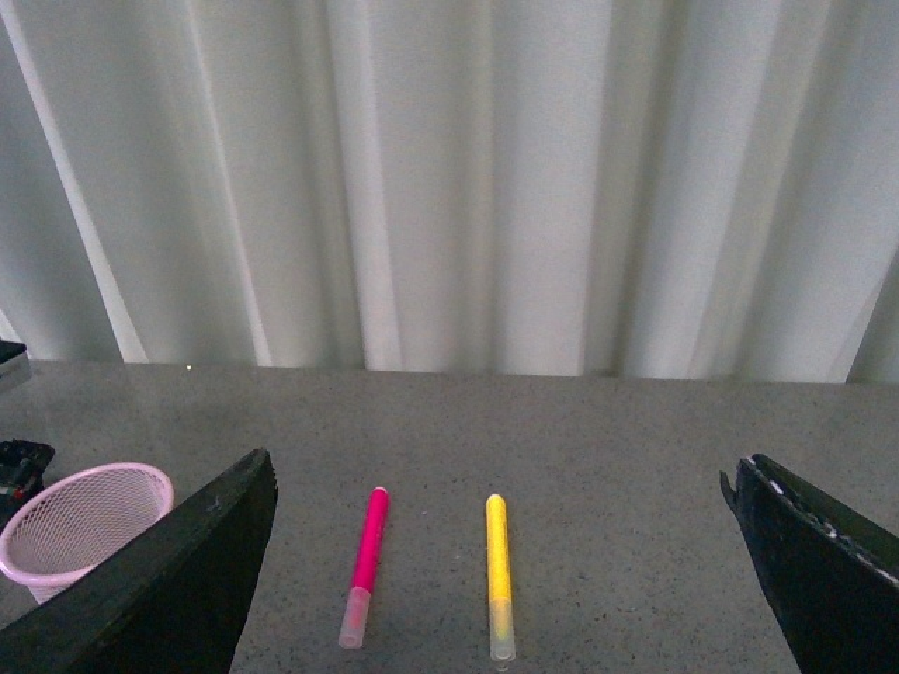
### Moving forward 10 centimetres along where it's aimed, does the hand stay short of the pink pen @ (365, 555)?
Yes.

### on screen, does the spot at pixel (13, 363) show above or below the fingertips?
Above.

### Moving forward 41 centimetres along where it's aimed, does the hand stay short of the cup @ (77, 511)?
No.

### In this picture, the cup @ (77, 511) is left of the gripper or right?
Left.

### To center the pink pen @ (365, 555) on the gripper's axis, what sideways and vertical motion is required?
0.071 metres left; 0.273 metres down.

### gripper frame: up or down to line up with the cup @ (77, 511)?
Down.

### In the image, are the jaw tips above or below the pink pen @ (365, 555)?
Above.

